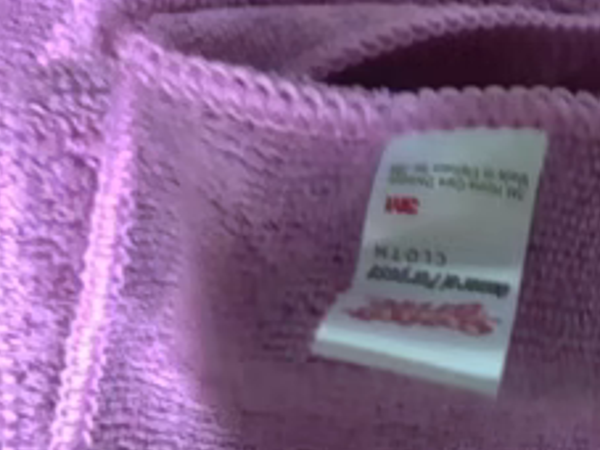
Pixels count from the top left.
Prompt: If the camera rolled a half turn around its lens axis, which side of the image would the cloth at pixel [157, 93] be on, right or left?
Response: right

Prompt: Which way should I slide the crop box to centre the cloth at pixel [157, 93], right or left?
Response: left

